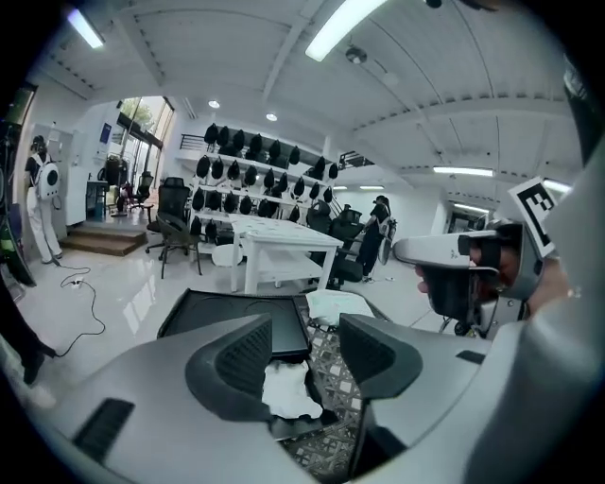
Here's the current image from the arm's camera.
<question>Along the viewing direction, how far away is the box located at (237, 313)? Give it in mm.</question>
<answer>251 mm</answer>
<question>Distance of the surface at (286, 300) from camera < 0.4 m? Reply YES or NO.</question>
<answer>YES</answer>
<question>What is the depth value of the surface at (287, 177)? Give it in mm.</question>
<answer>2023 mm</answer>
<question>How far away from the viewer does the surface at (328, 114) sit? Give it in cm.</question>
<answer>217.8 cm</answer>
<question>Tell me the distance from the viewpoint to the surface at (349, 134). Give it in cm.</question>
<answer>258.2 cm</answer>
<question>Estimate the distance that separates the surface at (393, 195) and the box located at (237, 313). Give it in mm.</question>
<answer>5843 mm</answer>
